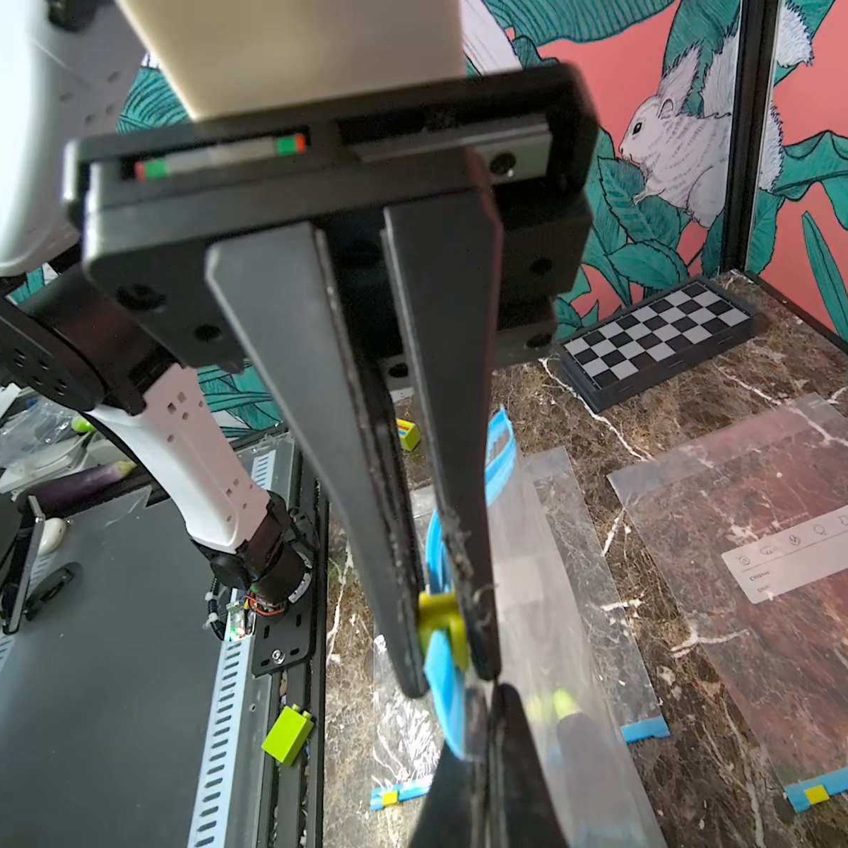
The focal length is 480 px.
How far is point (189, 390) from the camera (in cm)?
39.8
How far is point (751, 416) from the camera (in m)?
0.575
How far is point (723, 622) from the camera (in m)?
0.440
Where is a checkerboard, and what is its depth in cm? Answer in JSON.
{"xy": [688, 325], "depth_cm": 65.4}
